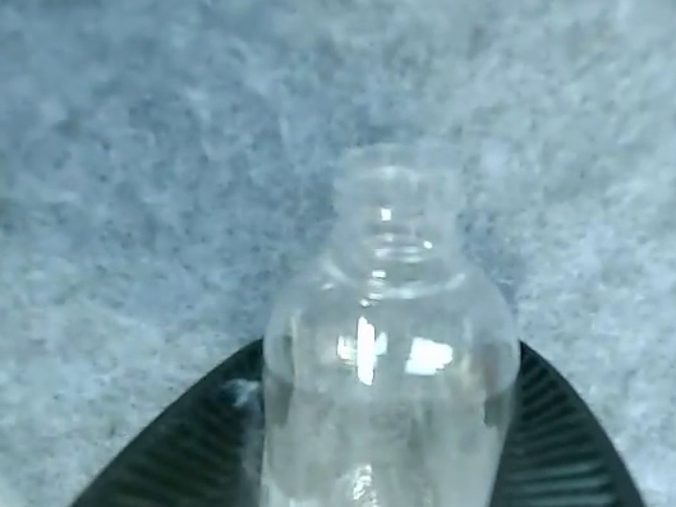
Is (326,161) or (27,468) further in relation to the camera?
(27,468)

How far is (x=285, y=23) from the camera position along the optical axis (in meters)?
0.10

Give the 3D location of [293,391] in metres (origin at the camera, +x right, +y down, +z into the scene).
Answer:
(-0.009, 0.027, 0.112)

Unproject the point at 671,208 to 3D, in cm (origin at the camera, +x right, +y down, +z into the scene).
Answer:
(6.2, -0.8, 10.6)

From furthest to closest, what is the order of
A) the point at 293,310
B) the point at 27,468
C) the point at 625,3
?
the point at 27,468 → the point at 293,310 → the point at 625,3

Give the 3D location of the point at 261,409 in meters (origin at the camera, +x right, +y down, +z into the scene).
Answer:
(-0.014, 0.028, 0.104)

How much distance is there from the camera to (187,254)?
117 millimetres

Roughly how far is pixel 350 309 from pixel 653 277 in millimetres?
60

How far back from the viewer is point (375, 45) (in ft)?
0.32

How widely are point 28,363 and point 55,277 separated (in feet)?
0.08

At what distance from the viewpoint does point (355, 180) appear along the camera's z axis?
105 millimetres

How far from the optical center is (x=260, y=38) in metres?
0.10

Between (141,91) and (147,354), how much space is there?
0.06 m

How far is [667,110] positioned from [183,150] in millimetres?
86

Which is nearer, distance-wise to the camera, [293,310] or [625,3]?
[625,3]

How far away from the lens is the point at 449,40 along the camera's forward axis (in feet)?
0.31

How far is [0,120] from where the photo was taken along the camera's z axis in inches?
4.24

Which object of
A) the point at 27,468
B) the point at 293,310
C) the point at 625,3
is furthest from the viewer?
the point at 27,468

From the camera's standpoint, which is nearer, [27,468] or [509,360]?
[509,360]

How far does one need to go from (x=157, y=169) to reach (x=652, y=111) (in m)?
0.09

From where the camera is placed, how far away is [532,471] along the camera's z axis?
0.280 feet

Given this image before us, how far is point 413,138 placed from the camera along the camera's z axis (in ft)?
0.34
